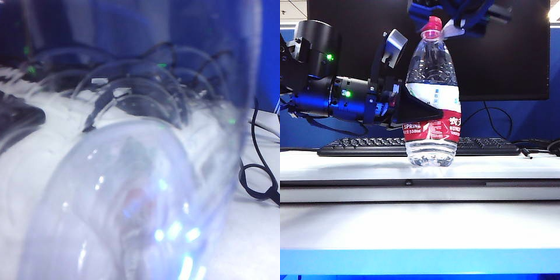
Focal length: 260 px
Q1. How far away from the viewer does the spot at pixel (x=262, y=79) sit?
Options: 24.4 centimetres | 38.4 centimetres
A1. 38.4 centimetres

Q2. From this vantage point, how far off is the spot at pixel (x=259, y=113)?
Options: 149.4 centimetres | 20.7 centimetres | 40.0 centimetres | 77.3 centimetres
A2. 40.0 centimetres

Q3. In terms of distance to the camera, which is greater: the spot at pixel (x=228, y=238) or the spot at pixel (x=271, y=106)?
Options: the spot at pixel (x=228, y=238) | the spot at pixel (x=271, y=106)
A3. the spot at pixel (x=271, y=106)

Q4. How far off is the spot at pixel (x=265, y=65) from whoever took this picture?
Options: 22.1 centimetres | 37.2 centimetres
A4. 37.2 centimetres

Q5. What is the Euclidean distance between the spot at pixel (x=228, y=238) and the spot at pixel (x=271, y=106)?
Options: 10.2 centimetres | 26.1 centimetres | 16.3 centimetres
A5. 26.1 centimetres

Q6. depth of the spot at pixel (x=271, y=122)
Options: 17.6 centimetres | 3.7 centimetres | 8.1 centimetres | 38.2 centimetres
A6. 38.2 centimetres

